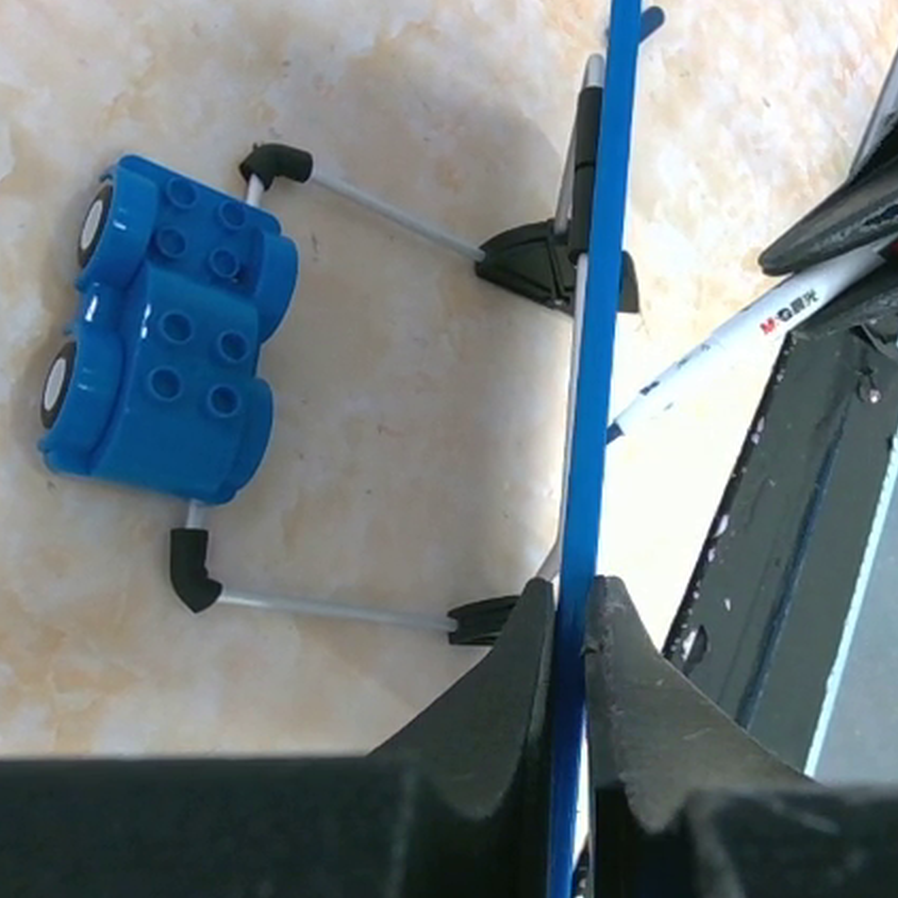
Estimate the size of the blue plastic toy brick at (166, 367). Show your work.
True span ~ 9.1 cm
Edge pixels: (139, 487), (208, 188)
Span in the image = sqrt((208 - 139)**2 + (487 - 188)**2) = 307 px
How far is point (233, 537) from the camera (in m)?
0.290
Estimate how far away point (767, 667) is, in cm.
46.8
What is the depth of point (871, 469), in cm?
56.9
